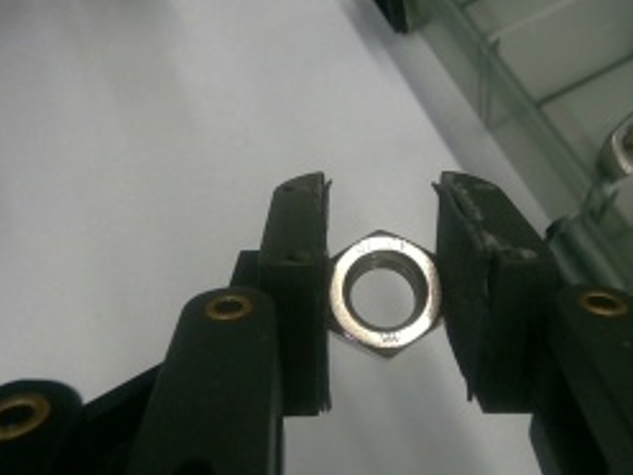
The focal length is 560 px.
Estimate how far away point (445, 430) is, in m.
0.14
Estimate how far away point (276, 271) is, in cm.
7.9
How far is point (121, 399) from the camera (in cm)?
6.9
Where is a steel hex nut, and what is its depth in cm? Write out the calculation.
Pixel: (384, 251)
Edges: (385, 233), (385, 356)
Size in the image = 356 - 233 = 123 px
Actual size: about 2.0 cm
Distance = focal length * actual size / size in the image = 560 * 2.0 / 123 = 9.1 cm
